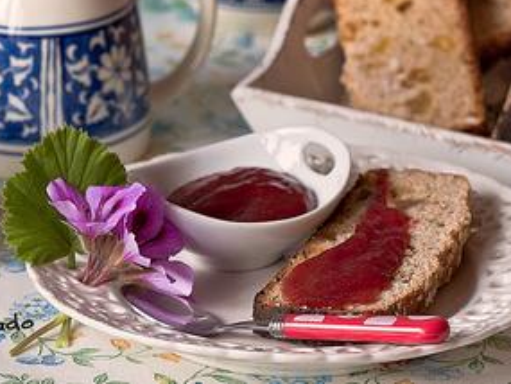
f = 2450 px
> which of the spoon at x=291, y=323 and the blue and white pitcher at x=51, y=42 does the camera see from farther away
blue and white pitcher
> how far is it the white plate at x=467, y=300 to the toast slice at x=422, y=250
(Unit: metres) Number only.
0.029
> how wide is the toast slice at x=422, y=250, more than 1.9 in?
Yep
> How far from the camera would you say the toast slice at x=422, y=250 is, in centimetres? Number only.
104.6
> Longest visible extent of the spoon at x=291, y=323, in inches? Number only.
5.2
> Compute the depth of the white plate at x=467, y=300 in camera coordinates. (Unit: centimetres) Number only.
104.0
